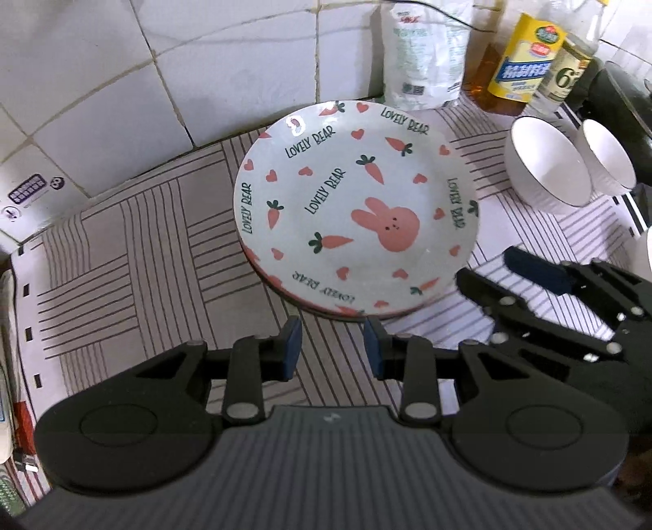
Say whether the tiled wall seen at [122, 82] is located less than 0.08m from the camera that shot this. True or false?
False.

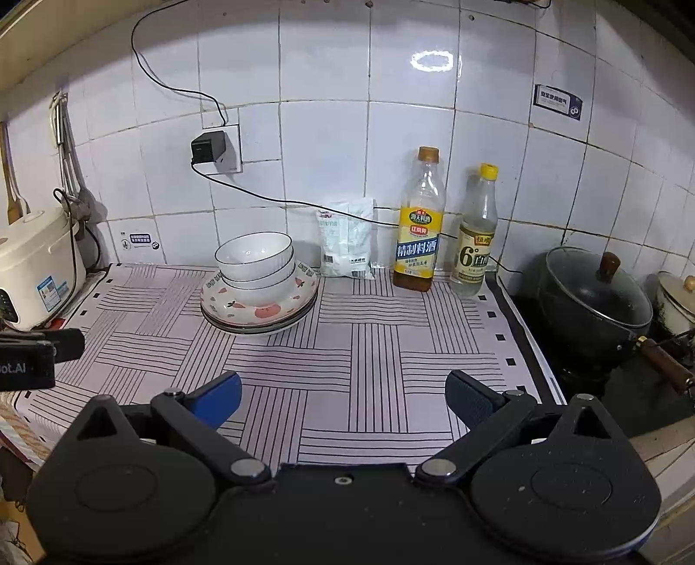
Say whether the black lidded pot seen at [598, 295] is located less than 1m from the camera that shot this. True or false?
True.

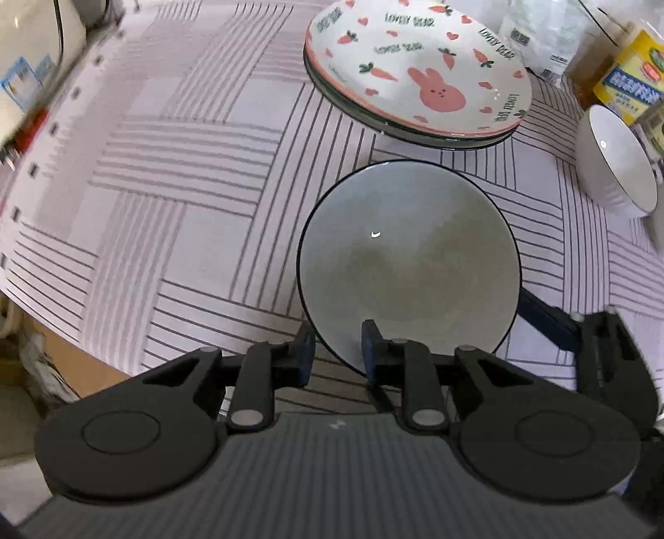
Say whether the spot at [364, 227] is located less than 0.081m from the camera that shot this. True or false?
False.

